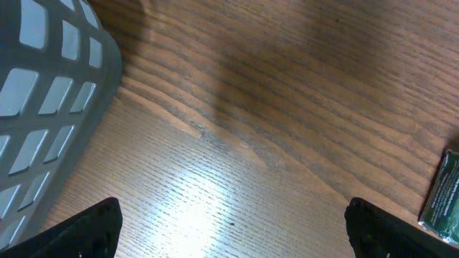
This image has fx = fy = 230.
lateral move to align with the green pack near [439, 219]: 15.4 centimeters to the right
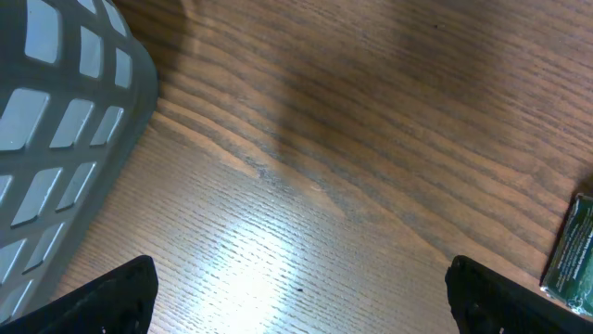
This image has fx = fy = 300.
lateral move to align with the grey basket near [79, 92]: 8.9 centimeters to the left
